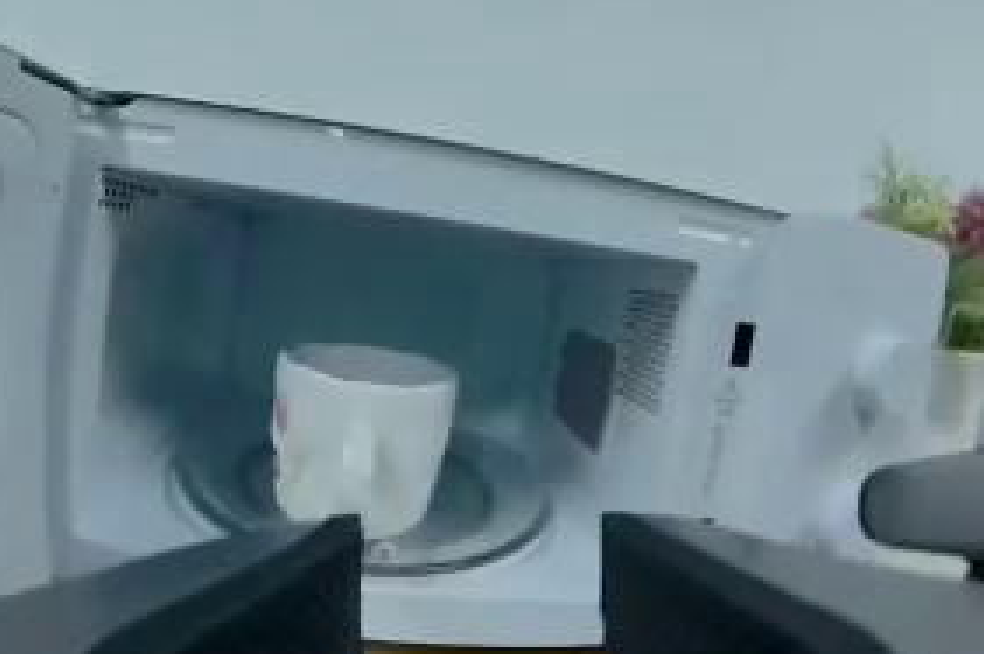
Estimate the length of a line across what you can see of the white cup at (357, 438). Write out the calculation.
Actual size ≈ 9.1 cm
Endpoints: (271, 421), (443, 456)
Apparent size = sqrt((443 - 271)^2 + (456 - 421)^2) = 176 px
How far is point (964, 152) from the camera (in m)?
1.212
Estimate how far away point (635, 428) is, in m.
0.283
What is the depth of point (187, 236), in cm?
34.2
